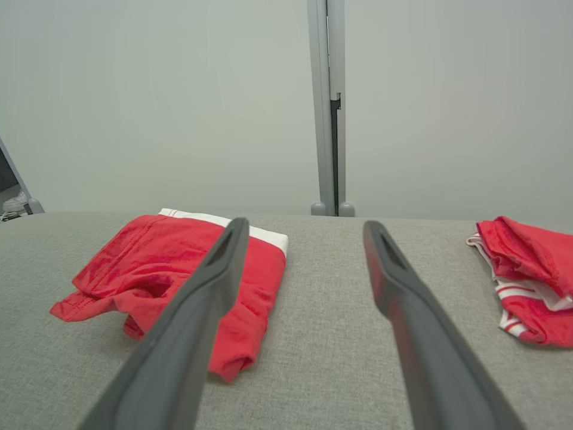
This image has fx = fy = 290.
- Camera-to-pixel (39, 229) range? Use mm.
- 525 mm
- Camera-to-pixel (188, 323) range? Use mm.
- 69 mm
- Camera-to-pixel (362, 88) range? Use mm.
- 589 mm
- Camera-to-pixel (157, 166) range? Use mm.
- 825 mm
